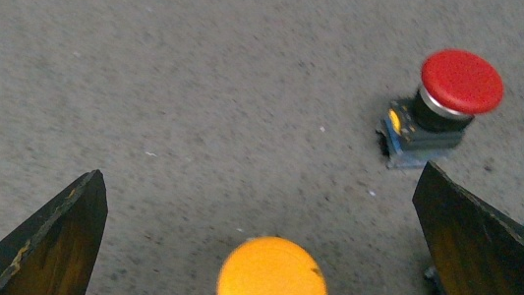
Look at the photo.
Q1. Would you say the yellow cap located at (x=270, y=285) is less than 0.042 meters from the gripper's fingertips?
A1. No.

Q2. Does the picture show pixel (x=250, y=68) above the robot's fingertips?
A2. Yes.

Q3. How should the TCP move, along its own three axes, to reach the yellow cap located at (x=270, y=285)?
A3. 0.009 meters to the right, 0.053 meters down, 0.006 meters forward.

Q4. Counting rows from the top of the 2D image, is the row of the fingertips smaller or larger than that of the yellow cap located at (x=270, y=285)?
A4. Smaller.

